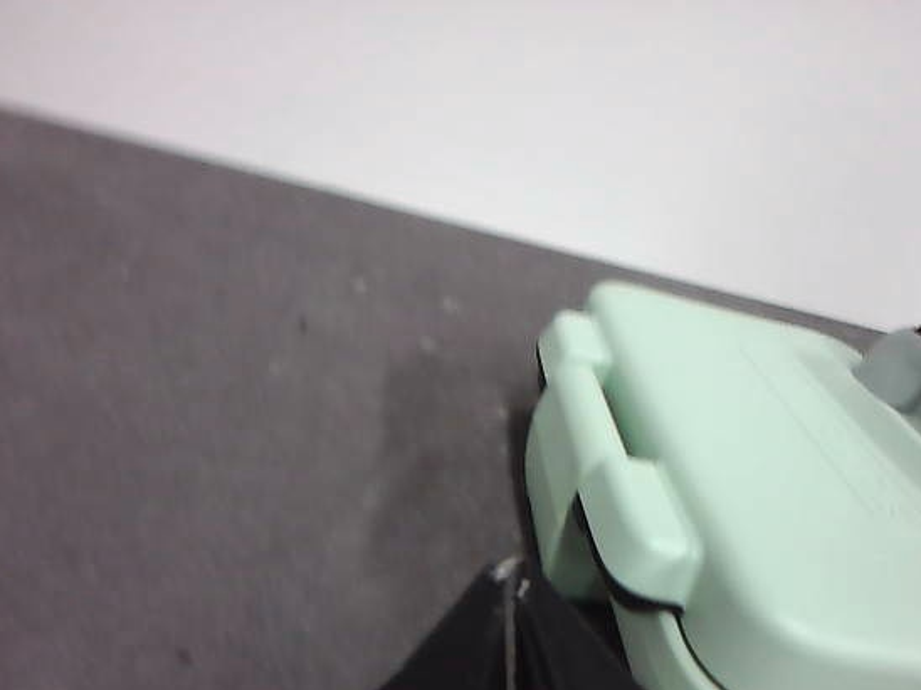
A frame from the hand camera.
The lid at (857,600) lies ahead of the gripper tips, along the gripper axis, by 3 in.
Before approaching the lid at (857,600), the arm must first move 4 in right and 2 in down.
